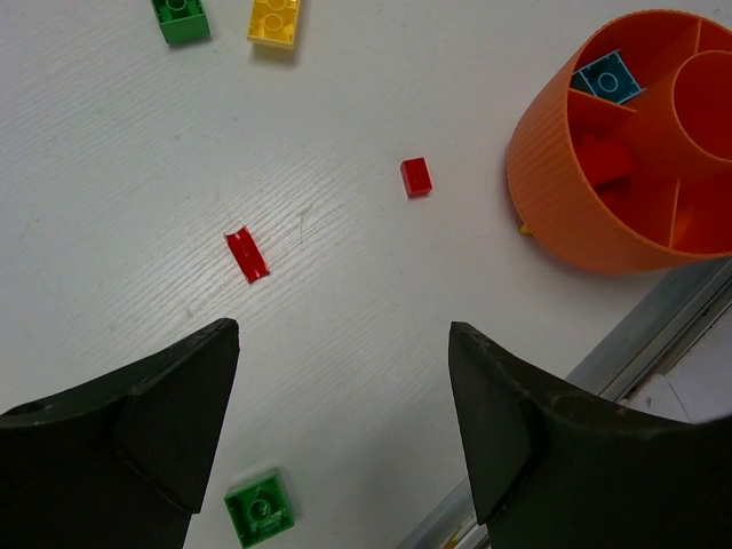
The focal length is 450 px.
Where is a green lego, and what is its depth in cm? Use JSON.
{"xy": [257, 506], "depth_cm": 26.4}
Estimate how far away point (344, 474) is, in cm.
28.9
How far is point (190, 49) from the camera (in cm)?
31.7
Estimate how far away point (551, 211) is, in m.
0.272
